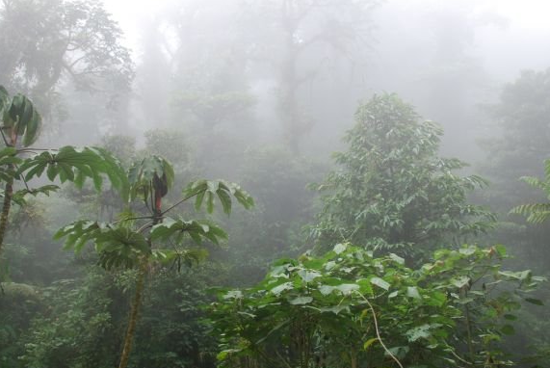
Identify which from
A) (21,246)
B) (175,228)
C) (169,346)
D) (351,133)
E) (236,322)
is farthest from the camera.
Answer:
(21,246)

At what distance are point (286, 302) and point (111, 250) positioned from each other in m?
1.15

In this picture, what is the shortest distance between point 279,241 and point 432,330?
1023 cm

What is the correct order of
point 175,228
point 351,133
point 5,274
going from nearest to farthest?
point 175,228 < point 5,274 < point 351,133

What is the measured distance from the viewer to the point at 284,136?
64.0 ft

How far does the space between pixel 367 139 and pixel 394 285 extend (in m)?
5.76

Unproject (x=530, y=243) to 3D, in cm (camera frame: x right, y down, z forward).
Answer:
(635, 147, 1060)

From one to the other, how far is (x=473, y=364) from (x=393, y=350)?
36.9 inches

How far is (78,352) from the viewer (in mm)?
6543

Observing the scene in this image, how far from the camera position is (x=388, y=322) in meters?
2.29

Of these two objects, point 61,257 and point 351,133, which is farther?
point 61,257

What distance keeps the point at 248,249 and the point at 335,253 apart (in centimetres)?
955

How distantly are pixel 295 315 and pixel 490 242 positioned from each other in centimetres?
1043

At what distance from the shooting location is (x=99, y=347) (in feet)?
21.5

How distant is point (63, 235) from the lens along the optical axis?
2473mm

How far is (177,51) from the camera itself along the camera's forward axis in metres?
26.8

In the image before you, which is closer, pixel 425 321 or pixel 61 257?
pixel 425 321

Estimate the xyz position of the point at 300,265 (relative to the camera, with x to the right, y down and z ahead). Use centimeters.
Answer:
(12, 39, 203)

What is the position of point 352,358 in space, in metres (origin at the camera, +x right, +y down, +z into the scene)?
(0.43, 0.98, 2.42)

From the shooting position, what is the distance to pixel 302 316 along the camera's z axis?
194cm

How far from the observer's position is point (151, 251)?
2.48 meters

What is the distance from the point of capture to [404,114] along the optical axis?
25.8 ft

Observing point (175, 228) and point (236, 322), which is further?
point (175, 228)
